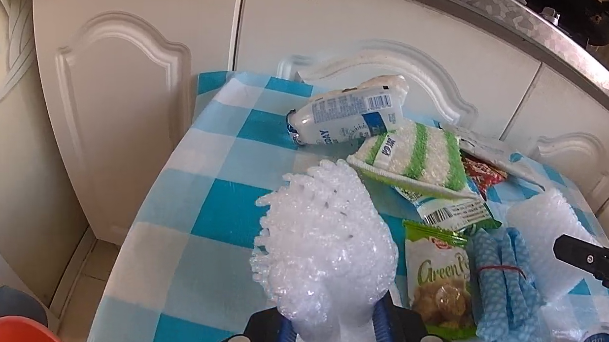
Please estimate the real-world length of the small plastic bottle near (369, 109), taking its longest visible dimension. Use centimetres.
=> 10.1cm
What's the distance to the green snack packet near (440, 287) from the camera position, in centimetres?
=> 17.4cm
